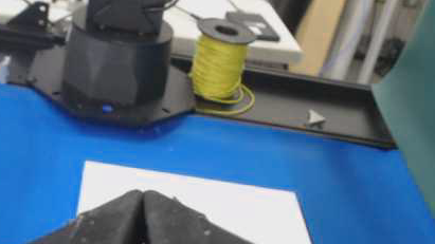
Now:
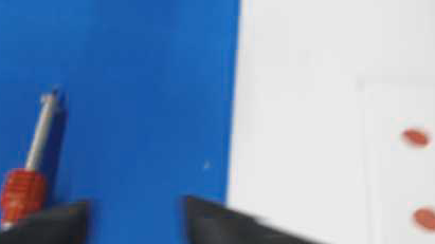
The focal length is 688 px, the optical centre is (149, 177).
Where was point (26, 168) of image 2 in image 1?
out of view
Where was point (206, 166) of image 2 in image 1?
out of view
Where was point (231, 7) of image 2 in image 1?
[71, 200]
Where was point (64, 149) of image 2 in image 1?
out of view
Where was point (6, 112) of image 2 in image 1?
out of view
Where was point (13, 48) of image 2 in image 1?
out of view
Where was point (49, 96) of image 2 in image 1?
out of view
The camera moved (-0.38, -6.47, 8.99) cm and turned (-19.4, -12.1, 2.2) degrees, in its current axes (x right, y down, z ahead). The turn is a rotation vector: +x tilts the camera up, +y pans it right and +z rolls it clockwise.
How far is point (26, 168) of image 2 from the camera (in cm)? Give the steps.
Same point in image 1: out of view, so can't triangulate
Estimated depth ≈ 42.2 cm
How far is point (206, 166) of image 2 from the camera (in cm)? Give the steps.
Same point in image 1: out of view, so can't triangulate
Estimated depth ≈ 43.4 cm
